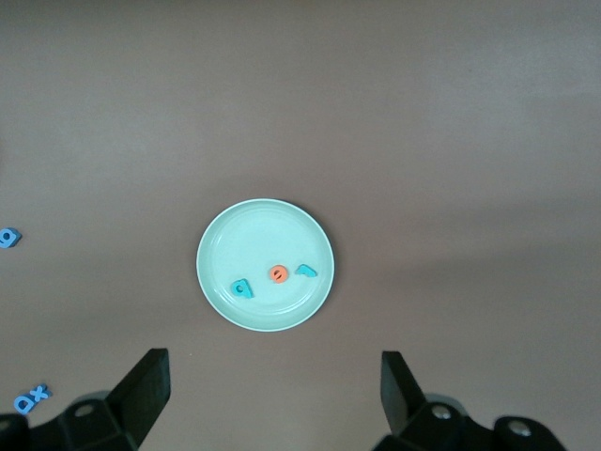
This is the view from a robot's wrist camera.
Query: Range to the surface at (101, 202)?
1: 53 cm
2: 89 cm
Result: 1
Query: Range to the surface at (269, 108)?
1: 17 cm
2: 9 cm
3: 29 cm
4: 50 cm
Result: 4
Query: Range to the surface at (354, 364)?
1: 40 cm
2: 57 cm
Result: 2
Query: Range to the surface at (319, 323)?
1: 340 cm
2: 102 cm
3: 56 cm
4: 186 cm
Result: 3
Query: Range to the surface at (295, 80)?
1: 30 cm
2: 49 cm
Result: 2
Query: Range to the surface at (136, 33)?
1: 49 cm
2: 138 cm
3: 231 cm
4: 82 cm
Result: 1
